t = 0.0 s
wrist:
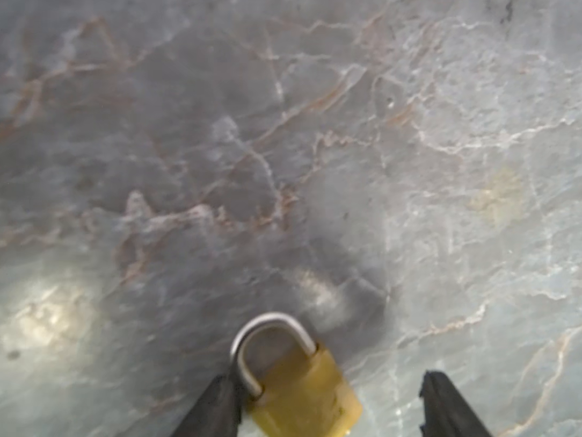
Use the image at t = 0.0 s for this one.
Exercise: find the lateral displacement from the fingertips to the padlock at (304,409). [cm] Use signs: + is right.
-0.4
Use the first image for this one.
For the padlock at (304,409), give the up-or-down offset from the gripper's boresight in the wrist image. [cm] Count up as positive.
-0.3
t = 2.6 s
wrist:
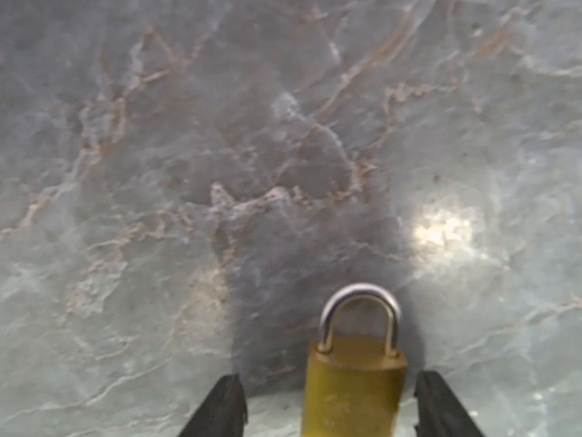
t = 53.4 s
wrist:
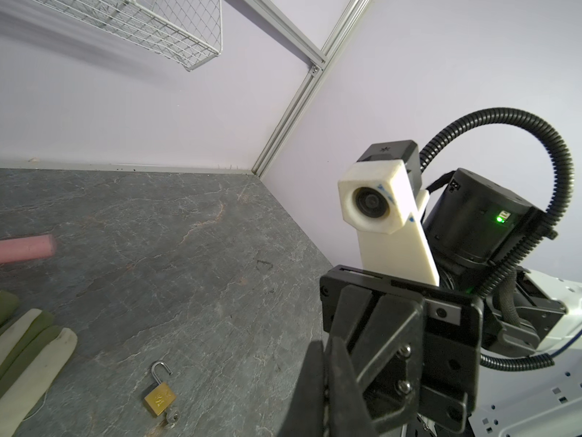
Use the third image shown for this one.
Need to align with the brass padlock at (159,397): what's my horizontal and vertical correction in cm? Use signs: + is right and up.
(-18.4, -21.3)
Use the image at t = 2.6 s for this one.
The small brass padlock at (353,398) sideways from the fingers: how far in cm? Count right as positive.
+0.8
